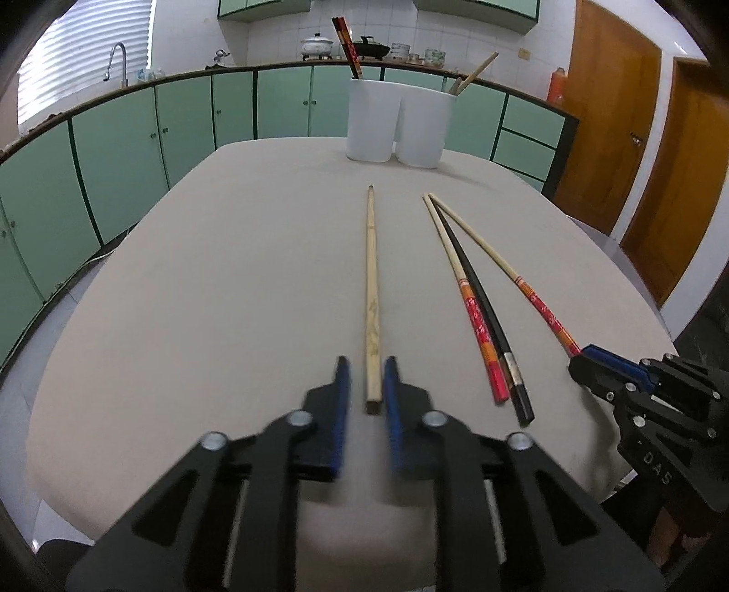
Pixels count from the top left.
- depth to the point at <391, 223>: 234 millimetres
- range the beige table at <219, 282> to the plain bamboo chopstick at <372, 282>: 99 millimetres
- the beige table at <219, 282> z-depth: 163 millimetres
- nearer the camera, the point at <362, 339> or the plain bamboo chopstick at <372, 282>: the point at <362, 339>
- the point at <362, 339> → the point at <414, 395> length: 55 millimetres
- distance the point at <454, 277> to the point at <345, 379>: 118 millimetres
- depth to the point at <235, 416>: 105 millimetres
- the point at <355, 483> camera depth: 91 millimetres
